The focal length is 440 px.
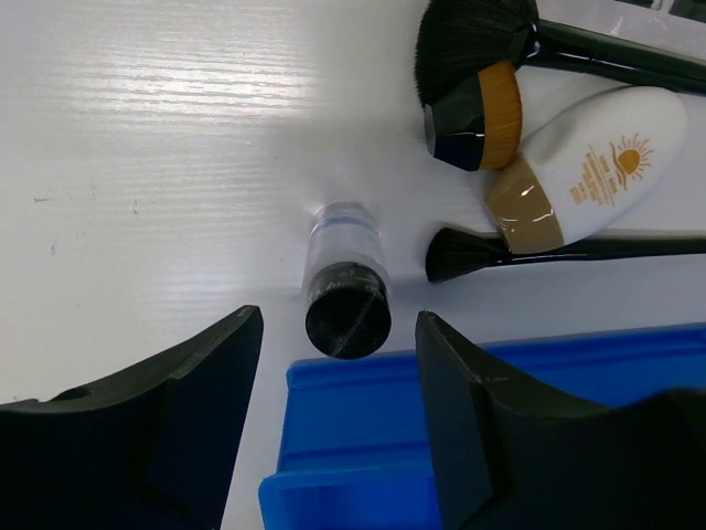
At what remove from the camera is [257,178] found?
214mm

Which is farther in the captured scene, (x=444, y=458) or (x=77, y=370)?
(x=77, y=370)

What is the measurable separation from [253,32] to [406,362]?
0.185 metres

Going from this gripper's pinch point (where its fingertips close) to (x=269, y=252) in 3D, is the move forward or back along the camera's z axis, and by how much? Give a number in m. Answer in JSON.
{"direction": "forward", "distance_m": 0.081}

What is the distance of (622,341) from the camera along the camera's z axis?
0.838 feet

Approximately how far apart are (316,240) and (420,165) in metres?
0.067

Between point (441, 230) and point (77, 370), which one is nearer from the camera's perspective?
point (441, 230)

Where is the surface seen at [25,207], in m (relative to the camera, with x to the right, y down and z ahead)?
(-0.164, -0.031, 0.215)

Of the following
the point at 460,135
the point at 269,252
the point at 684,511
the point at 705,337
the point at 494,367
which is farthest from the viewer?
the point at 705,337

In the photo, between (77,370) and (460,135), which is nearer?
(460,135)

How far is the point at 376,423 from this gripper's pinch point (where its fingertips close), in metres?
0.084

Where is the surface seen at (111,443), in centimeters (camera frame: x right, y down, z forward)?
(-3.4, 2.5, 6.1)

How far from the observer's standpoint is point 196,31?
187 mm

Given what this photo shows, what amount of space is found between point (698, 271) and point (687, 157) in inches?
2.76

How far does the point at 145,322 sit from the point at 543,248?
8.64 inches

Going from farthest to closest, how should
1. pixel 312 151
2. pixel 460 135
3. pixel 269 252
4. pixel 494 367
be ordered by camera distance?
pixel 269 252
pixel 312 151
pixel 460 135
pixel 494 367

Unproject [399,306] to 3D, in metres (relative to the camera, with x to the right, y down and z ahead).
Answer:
(0.027, 0.021, 0.248)

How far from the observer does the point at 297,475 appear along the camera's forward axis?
0.182 m

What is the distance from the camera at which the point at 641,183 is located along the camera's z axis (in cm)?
20.2

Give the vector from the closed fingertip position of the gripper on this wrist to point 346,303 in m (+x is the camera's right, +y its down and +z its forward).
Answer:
(0.004, -0.005, -0.005)

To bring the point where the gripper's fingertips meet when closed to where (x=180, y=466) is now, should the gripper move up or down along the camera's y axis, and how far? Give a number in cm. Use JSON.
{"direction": "down", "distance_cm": 2.2}

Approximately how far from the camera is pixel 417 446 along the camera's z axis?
19.1 centimetres

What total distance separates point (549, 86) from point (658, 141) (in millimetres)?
54

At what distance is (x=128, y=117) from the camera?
200mm

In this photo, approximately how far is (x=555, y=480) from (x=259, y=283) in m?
0.202

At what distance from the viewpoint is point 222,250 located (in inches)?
9.02

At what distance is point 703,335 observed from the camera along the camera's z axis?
0.255 m
